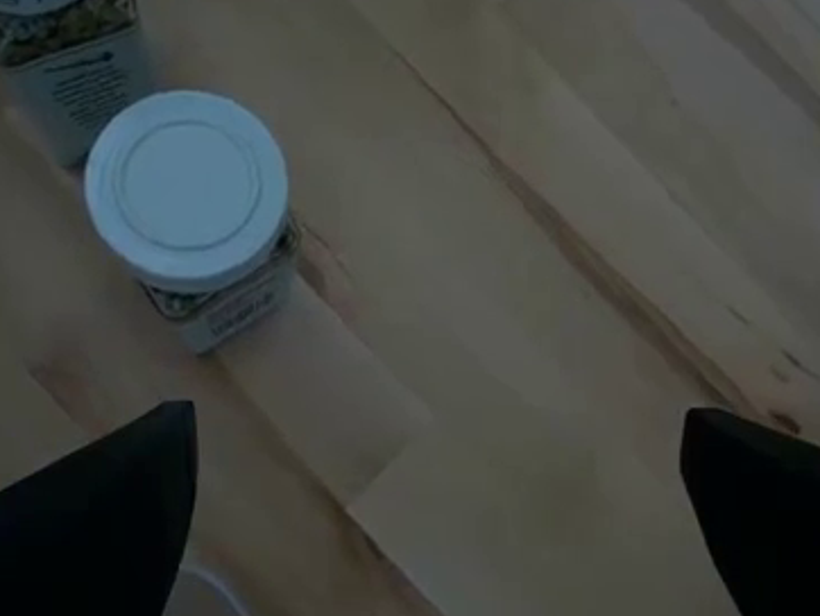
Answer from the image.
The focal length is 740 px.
Compute the depth of the lid at <184, 166> in camera coordinates. [centimetres]
About 16.5 centimetres.
Hey, how wide's the lid at <184, 166> (centimetres)?
About 4.3 centimetres.
